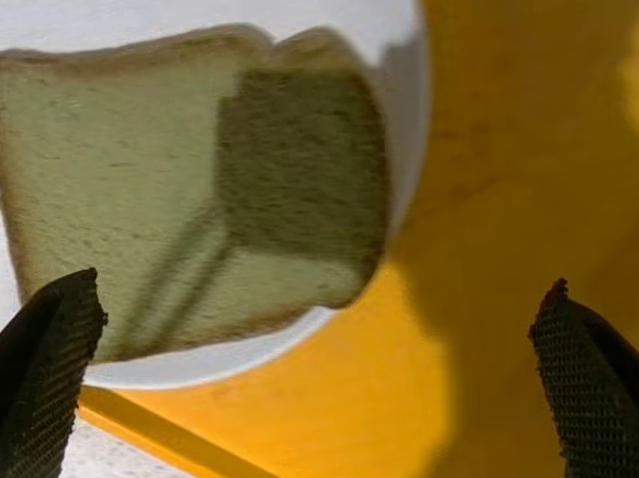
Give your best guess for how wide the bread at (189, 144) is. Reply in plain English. It's about 13.5 centimeters across.
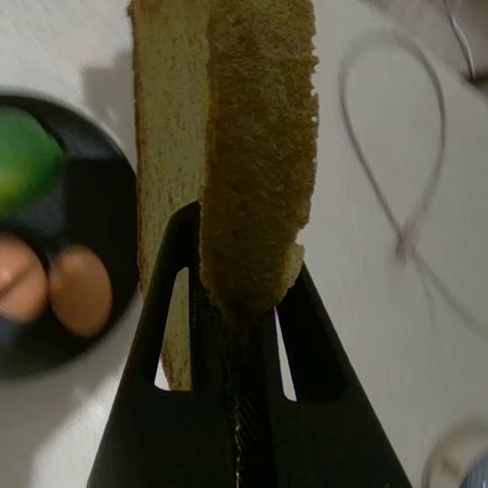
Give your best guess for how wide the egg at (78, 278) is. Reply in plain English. It's about 4.3 centimeters across.
